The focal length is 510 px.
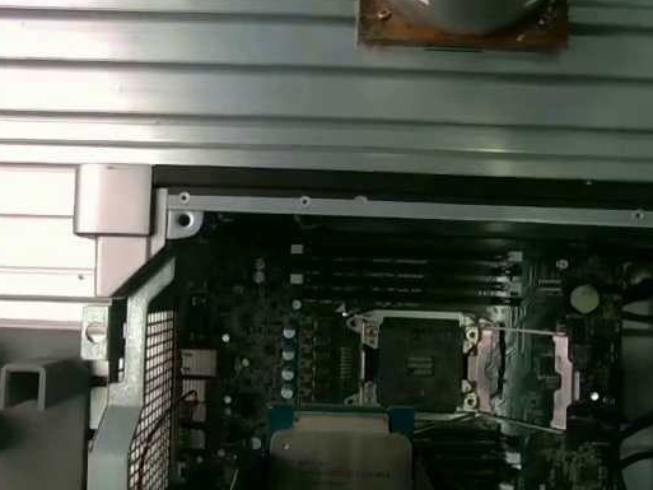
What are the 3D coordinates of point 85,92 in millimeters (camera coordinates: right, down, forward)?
(-184, -117, 384)

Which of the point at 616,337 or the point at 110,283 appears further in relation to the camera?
the point at 616,337

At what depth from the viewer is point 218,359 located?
0.326 meters

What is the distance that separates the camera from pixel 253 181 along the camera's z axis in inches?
8.20

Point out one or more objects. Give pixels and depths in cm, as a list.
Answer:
- cpu [332, 485]: 14.6 cm

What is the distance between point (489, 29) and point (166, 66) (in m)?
0.242

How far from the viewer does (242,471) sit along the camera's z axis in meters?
0.133

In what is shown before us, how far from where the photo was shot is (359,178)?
0.693 feet

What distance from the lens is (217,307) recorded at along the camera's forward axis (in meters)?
0.350

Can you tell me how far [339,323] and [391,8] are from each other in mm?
237

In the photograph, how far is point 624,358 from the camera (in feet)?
1.216

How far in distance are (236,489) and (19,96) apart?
37.9cm

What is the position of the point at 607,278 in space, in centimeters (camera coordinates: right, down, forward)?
(19.9, 2.4, 36.0)

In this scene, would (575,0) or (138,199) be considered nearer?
(138,199)

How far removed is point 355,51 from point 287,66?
2.11 inches

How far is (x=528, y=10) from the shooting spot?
1.230ft

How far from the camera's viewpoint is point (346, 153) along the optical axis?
386 mm

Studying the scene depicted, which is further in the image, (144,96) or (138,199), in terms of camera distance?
(144,96)
